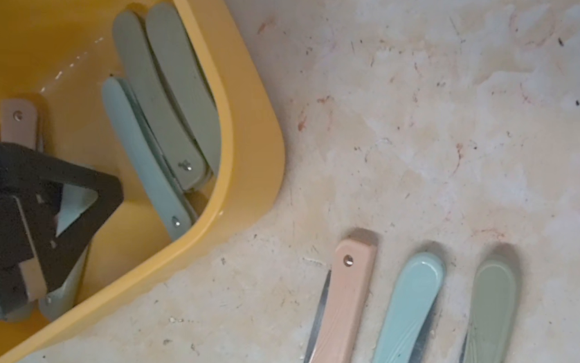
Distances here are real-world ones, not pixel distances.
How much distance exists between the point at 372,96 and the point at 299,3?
6.2 cm

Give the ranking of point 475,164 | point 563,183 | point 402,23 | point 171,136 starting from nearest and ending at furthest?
1. point 563,183
2. point 475,164
3. point 402,23
4. point 171,136

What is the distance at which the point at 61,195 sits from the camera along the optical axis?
0.29 metres

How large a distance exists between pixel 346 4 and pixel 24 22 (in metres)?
0.18

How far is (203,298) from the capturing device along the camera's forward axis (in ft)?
0.98

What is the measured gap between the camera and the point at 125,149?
30.4 centimetres

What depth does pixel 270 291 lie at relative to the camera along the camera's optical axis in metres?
0.28

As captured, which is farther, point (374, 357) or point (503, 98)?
point (374, 357)

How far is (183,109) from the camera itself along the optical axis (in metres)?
0.29

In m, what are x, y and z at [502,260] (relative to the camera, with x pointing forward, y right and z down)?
(0.207, 0.103, 0.035)

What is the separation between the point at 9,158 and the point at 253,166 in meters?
0.10

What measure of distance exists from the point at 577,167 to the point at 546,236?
0.03 meters

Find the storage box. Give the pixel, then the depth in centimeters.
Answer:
(246, 128), 22.2 centimeters

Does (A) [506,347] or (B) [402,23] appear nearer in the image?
(A) [506,347]

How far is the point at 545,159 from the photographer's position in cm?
20.2

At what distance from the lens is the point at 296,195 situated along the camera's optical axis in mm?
269

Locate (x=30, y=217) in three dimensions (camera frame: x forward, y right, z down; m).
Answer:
(0.243, -0.108, 0.017)

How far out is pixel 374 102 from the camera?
0.809ft
